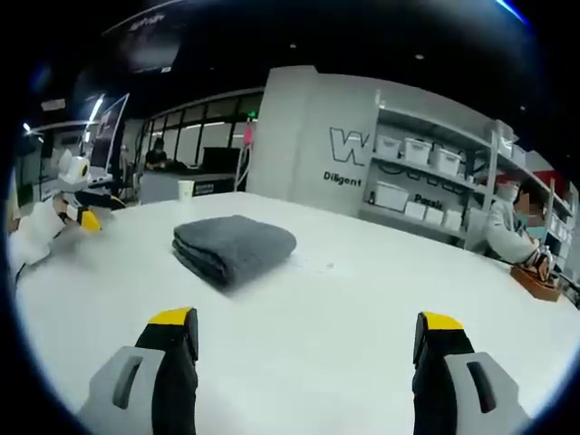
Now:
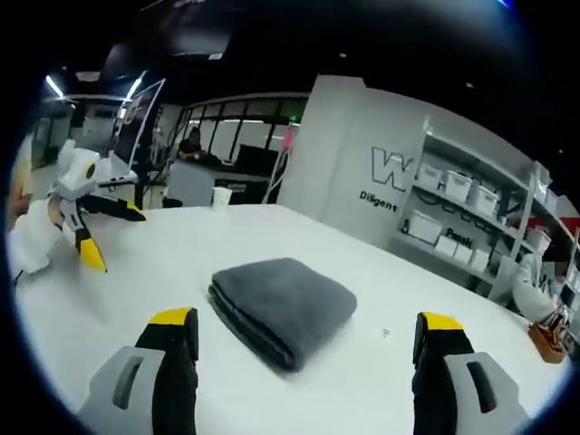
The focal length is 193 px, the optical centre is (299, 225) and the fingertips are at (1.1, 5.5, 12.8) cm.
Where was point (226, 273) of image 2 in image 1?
[185, 225]
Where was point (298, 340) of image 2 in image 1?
[241, 261]
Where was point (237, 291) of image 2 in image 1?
[193, 235]
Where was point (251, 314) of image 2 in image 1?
[202, 247]
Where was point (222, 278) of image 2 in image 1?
[181, 229]
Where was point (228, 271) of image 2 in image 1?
[187, 224]
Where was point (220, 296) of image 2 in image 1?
[179, 243]
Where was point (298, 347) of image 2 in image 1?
[239, 265]
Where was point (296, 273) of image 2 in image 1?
[244, 222]
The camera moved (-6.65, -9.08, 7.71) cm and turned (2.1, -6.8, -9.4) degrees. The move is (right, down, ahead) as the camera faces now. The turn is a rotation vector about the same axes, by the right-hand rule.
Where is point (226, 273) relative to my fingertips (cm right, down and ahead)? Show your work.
Same point in image 1: (185, 225)
Lens distortion: too large to triangulate
Depth by eye ≈ 28.1 cm
Right of the camera ≈ -11.4 cm
Down from the camera ≈ 7.5 cm
From the fingertips = (right, down, depth) − fingertips = (-11.4, 7.5, 28.1) − (1.1, 5.5, 12.8) = (-12.5, 2.0, 15.3) cm
Is that point where the fingertips would close? no
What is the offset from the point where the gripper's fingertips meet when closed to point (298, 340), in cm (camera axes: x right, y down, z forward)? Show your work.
Same point in image 1: (241, 261)
Lens distortion: too large to triangulate
Depth by eye ≈ 18.9 cm
Right of the camera ≈ -0.1 cm
Down from the camera ≈ 12.9 cm
From the fingertips = (right, down, depth) − fingertips = (-0.1, 12.9, 18.9) − (1.1, 5.5, 12.8) = (-1.2, 7.4, 6.1) cm
Is that point where the fingertips would close? no
